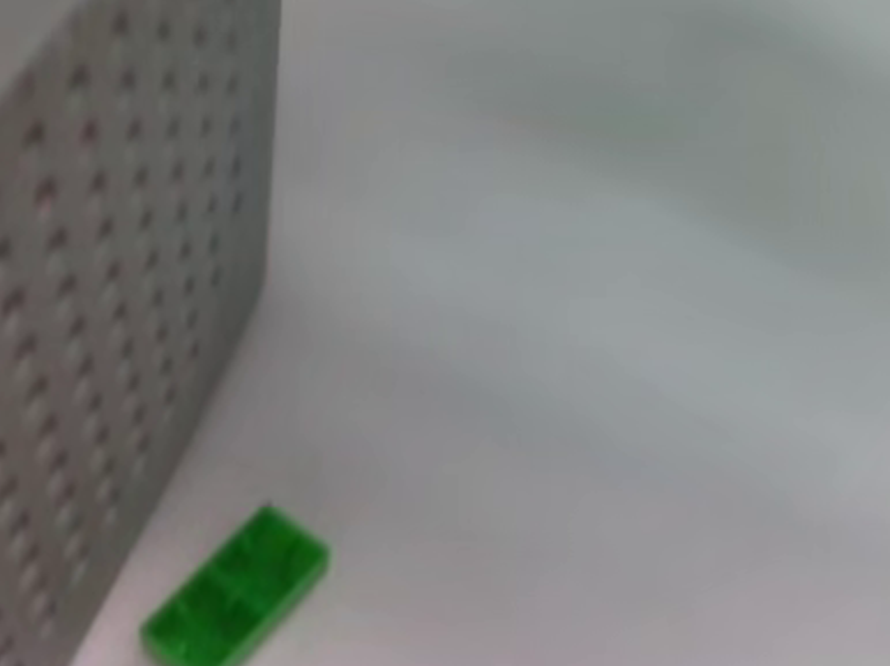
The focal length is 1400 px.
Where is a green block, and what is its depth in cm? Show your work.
Location: (238, 602)
Edges: (200, 564), (269, 633)
Size in the image = √((269 − 200)² + (633 − 564)²) = 98 px
Actual size ≈ 1.8 cm
Distance from the camera = focal length × actual size / size in the image = 1400 × 1.8 / 98 = 25.7 cm
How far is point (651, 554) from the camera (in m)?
0.28
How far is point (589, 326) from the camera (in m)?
0.31
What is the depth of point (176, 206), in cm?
21.3
